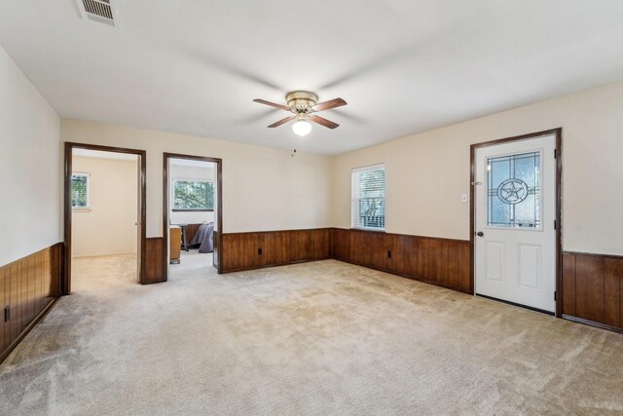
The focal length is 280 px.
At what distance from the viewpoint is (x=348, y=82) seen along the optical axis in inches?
112

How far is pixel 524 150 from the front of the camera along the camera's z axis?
3469 mm

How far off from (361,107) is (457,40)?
146cm

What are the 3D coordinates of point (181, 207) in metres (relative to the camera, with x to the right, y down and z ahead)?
(-4.05, -0.03, 8.73)

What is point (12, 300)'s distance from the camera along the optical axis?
2455 millimetres

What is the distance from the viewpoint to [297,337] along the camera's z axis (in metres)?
2.68

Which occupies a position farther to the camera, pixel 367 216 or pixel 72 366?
pixel 367 216

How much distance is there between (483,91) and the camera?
3.03 meters

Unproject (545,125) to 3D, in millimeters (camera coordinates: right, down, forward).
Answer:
(2743, -970, 3283)

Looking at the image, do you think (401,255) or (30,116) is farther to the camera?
(401,255)

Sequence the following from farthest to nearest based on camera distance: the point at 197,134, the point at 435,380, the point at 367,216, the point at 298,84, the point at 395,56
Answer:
1. the point at 367,216
2. the point at 197,134
3. the point at 298,84
4. the point at 395,56
5. the point at 435,380

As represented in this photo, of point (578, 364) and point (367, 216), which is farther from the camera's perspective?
point (367, 216)

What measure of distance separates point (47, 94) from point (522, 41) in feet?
15.6

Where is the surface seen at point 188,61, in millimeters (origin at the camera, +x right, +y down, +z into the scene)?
(-1085, -1287, 2469)

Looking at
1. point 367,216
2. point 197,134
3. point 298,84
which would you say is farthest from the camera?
point 367,216

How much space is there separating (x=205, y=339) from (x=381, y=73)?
3.00 m

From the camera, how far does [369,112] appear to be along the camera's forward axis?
3699mm

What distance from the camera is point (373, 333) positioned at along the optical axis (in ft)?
9.00

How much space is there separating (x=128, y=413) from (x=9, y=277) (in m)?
1.78

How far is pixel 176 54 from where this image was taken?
7.70 ft

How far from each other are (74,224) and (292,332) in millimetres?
6879

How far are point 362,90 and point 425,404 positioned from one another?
2.81 metres

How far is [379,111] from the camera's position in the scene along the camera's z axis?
366 centimetres
